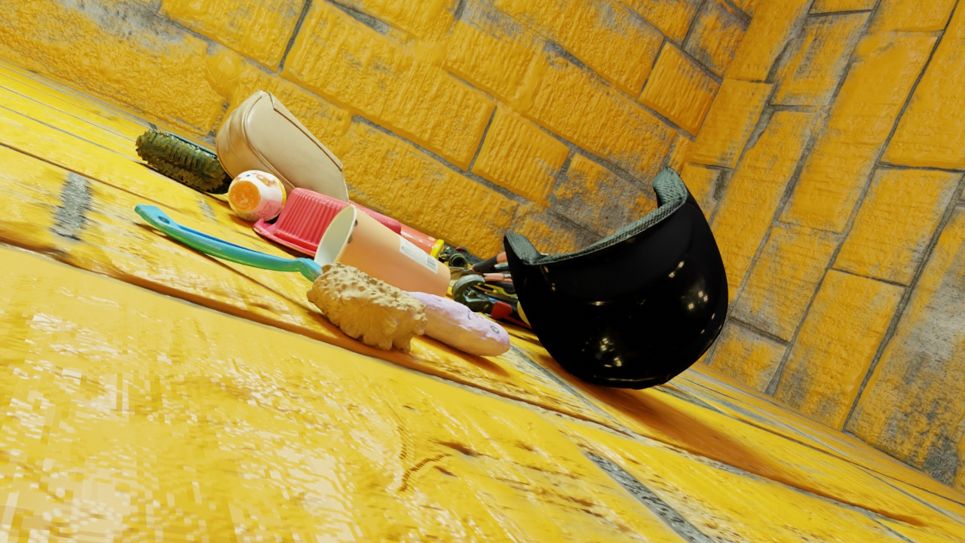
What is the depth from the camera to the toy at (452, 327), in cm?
62.5
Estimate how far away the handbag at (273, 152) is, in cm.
97.1
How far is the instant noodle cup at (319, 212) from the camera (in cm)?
82.9
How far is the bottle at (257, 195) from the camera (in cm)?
84.1
